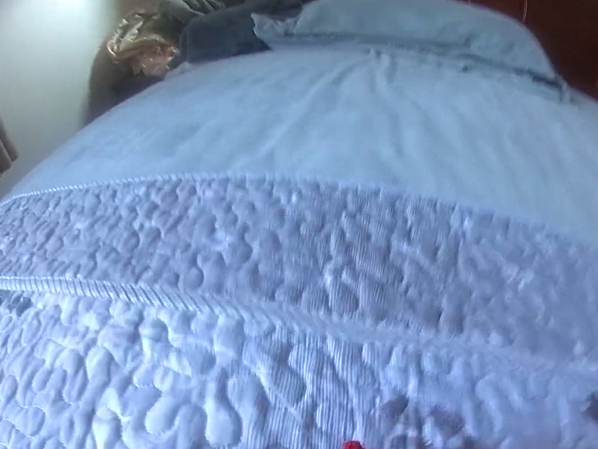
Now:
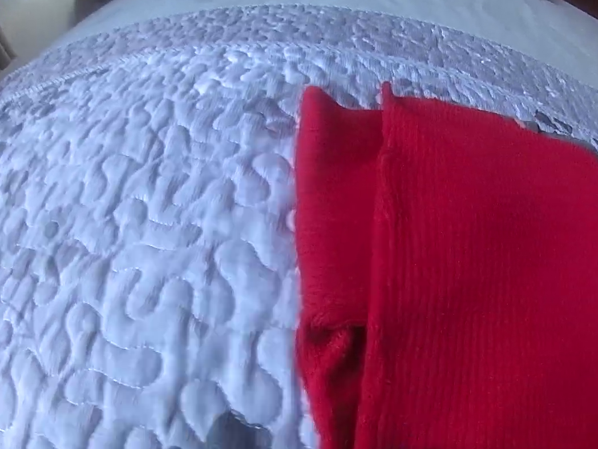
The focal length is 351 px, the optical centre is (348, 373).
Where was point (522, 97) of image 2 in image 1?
[573, 368]
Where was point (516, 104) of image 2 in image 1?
[563, 395]
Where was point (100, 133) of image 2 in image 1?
out of view
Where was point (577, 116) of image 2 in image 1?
out of view
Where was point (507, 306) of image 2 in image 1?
out of view
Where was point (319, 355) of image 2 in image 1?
out of view
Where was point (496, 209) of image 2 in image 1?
out of view
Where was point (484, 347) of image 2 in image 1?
out of view
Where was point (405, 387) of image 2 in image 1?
out of view
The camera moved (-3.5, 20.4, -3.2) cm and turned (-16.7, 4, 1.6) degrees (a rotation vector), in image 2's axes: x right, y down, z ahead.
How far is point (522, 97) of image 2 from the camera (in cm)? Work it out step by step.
Same point in image 1: (573, 368)
Lens distortion: too large to triangulate
Estimated depth: about 23.2 cm
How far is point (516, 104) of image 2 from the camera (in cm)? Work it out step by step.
Same point in image 1: (563, 395)
Lens distortion: too large to triangulate
Estimated depth: about 22.6 cm
